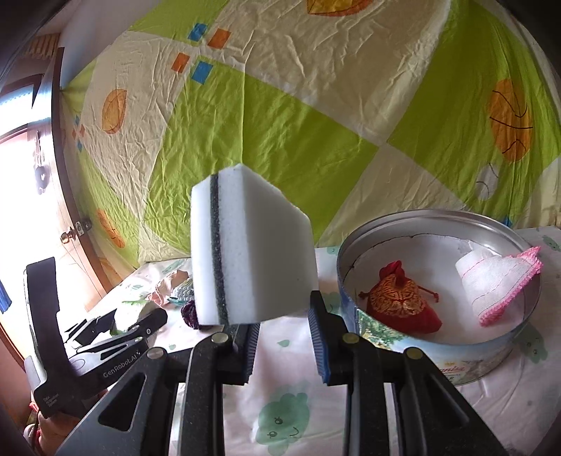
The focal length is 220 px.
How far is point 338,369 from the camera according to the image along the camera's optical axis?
0.065 meters

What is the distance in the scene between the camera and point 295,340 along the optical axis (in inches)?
9.08

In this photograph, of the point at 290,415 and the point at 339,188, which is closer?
the point at 290,415

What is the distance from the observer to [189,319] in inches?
10.62

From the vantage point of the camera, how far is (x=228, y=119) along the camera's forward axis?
0.308 m

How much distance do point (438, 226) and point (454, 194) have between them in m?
0.072

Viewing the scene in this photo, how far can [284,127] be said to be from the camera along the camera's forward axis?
295 mm

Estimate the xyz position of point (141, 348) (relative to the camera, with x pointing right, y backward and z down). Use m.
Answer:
(-0.110, -0.126, 0.083)

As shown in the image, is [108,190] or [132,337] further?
[108,190]

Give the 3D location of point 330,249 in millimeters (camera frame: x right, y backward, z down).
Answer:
(87, -388, 15)

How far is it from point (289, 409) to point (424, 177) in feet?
1.243

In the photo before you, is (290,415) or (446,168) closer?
(290,415)

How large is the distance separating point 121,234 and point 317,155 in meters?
0.644

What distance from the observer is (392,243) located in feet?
1.060

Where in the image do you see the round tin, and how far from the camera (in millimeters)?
(438, 337), 158 millimeters

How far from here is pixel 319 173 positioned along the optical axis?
328 mm

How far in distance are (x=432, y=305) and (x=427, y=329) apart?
0.058 m

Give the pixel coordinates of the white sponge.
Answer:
[252,245]

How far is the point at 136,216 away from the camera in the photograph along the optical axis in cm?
48.1
